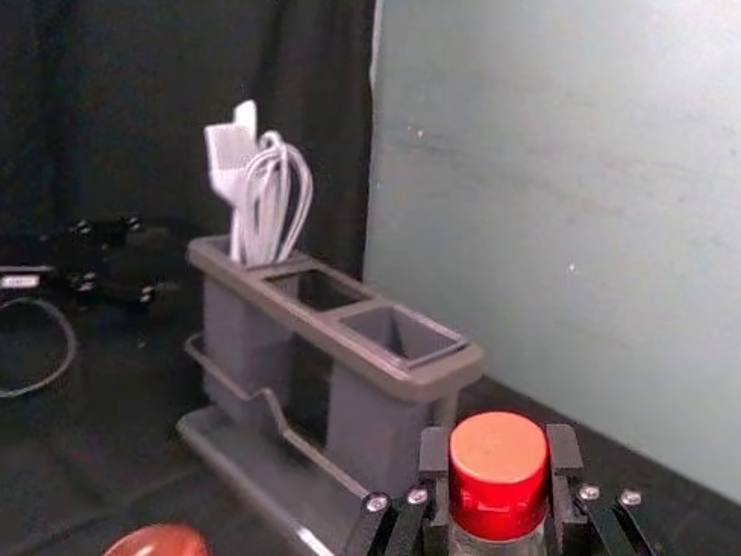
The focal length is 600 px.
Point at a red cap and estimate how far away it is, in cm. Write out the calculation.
Location: (499, 476)
Opposite edges: (499, 411), (499, 541)
Apparent span = 541 - 411 = 130 px
Actual span ≈ 3.0 cm
Depth = focal length × actual span / apparent span = 600 × 3.0 / 130 = 13.8 cm
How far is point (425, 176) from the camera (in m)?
1.031
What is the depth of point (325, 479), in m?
0.433
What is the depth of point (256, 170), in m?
0.402
